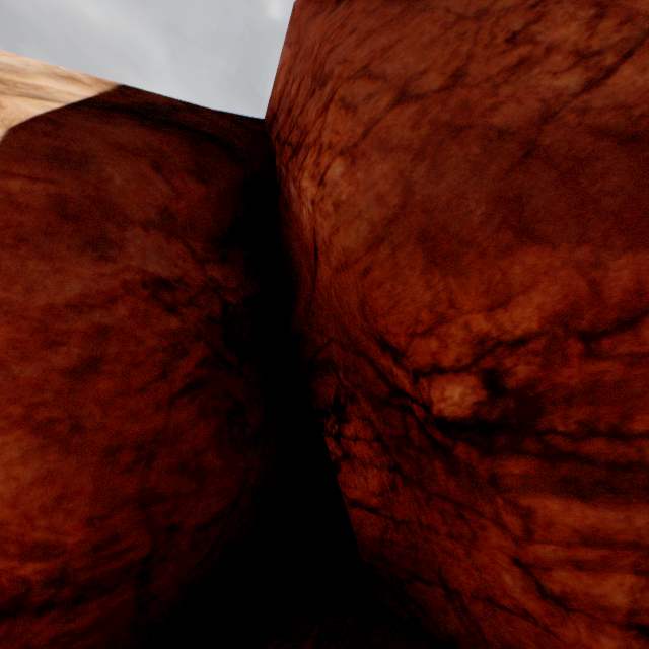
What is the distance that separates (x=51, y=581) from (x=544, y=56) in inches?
286

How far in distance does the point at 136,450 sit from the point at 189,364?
44.5 inches

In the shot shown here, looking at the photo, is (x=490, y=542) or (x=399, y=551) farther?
(x=399, y=551)

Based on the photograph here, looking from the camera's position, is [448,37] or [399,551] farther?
[399,551]

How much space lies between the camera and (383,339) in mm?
3867

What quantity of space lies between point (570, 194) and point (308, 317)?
3995 millimetres

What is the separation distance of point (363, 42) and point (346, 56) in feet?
0.86

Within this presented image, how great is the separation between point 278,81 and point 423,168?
413cm

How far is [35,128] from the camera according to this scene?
12.0ft

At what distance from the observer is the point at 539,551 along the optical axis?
292 cm

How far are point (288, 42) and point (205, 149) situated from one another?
2.83 meters

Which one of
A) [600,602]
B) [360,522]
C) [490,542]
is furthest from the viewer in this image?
[360,522]

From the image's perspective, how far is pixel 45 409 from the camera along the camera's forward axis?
10.8ft

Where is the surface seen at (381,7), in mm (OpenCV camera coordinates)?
(735, -4063, 4160)

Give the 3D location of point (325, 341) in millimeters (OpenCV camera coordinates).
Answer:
(8, 275, 5340)

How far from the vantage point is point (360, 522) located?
16.8ft

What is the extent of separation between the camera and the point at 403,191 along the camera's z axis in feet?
11.5

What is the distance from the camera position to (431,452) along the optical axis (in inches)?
154

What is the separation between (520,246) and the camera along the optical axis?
9.30 feet

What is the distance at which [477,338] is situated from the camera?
3000 millimetres

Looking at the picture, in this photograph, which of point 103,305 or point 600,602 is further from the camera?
point 103,305

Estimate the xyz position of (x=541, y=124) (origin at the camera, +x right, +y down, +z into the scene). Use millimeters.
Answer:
(1985, -1836, 2975)

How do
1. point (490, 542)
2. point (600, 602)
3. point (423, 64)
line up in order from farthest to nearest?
point (423, 64), point (490, 542), point (600, 602)
